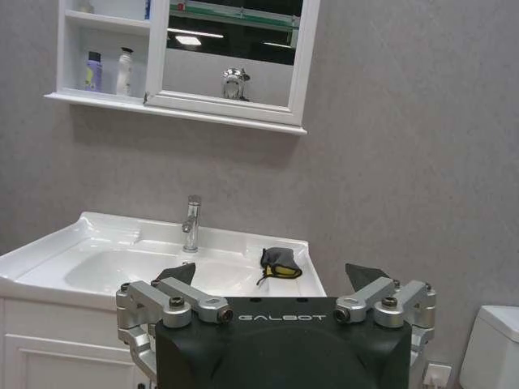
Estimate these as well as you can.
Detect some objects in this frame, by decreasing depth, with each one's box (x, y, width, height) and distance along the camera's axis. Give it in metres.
- white toilet tank: [460, 306, 59, 83], 1.006 m
- chrome faucet: [182, 195, 19, 58], 0.972 m
- purple bottle: [85, 51, 17, 41], 0.923 m
- black and yellow pouch: [257, 247, 45, 38], 0.922 m
- white bottle: [116, 47, 17, 49], 0.920 m
- white vanity cabinet: [46, 0, 274, 135], 0.907 m
- white sink: [0, 212, 325, 98], 0.847 m
- white vanity cabinet: [2, 300, 148, 89], 0.666 m

